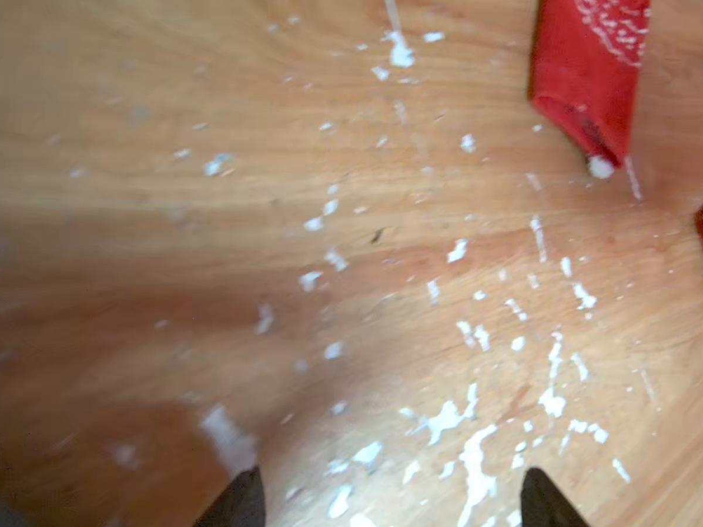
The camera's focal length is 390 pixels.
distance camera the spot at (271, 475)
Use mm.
115 mm.

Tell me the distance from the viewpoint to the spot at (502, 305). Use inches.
6.5 in.

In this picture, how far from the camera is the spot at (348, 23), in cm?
14.1 cm.

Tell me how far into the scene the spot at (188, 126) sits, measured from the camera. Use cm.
11.4 cm.

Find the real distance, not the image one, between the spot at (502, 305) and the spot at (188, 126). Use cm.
13.1 cm.

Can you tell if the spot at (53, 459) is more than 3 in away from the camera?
Yes.

